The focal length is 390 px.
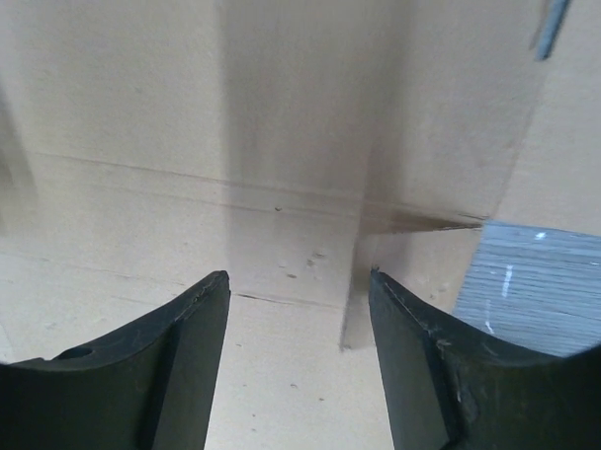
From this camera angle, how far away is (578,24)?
0.397 feet

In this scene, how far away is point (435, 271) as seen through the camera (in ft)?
0.558

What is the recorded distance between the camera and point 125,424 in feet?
0.212

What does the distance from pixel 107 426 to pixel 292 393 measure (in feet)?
0.582

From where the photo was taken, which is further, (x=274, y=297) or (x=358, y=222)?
(x=274, y=297)

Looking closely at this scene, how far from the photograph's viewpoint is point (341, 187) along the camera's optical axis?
0.159 m

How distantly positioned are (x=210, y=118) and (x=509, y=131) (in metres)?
0.112

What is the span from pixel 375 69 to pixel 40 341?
252 millimetres

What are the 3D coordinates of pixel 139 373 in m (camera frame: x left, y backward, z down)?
(0.029, -0.070, 0.027)

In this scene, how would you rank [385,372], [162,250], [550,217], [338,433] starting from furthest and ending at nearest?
[338,433] > [162,250] > [550,217] > [385,372]

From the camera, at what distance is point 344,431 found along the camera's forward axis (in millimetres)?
232

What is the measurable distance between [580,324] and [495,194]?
0.077 metres

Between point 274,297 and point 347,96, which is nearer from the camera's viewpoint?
point 347,96

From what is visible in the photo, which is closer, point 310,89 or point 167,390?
point 167,390

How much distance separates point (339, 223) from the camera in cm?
16.7

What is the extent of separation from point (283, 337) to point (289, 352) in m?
0.011

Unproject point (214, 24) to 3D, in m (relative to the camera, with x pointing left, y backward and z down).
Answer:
(0.030, -0.138, -0.072)

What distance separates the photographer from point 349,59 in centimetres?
13.7

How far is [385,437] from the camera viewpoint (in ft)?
0.749

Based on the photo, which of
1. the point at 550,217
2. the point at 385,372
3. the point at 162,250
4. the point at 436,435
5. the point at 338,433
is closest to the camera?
the point at 436,435

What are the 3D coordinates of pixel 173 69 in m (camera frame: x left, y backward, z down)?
(0.048, -0.148, -0.059)

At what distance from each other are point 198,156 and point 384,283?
0.093m

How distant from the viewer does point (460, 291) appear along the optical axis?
173 millimetres
